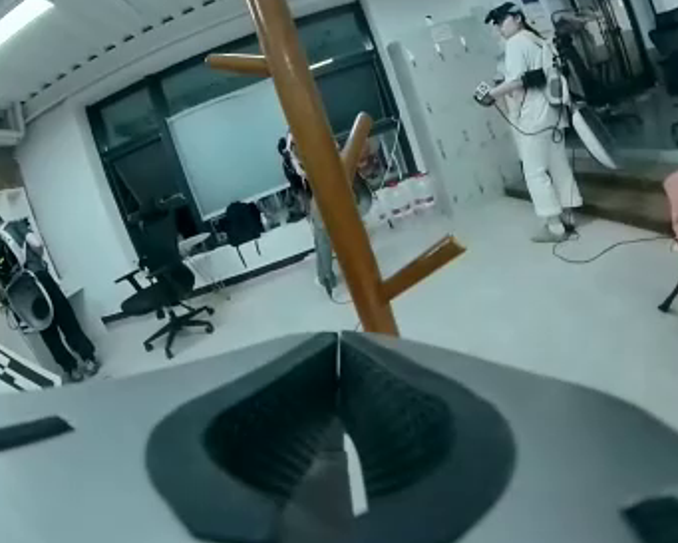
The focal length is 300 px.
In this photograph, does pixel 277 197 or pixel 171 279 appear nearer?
pixel 171 279

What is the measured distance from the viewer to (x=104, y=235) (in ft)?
8.853

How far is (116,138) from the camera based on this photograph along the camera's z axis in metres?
2.635

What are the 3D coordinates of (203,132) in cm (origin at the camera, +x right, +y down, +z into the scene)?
(-144.0, -138.6, 274.5)

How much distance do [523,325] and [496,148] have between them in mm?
1799

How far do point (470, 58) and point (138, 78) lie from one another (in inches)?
132.40

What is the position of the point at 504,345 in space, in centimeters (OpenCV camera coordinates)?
(69.3, 34.2, 123.2)

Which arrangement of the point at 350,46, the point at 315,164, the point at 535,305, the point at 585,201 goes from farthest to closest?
the point at 350,46 > the point at 585,201 > the point at 535,305 > the point at 315,164

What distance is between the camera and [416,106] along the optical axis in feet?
7.389

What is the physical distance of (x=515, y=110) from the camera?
142.6 centimetres

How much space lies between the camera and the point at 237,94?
8.615 ft

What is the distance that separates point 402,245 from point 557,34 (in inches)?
114.41

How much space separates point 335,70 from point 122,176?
259.3 centimetres

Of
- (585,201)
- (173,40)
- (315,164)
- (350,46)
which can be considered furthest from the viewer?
(350,46)

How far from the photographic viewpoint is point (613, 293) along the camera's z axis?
111.8 cm

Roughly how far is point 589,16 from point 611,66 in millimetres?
709

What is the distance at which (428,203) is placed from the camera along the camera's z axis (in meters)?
2.668

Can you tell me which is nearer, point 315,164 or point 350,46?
point 315,164

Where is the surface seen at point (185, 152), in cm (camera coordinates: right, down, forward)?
(-164.4, -118.5, 280.2)

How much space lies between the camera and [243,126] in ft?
9.050

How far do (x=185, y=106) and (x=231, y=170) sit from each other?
85.8cm

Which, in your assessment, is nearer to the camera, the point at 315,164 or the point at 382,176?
the point at 315,164

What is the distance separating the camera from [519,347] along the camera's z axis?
118.2 cm
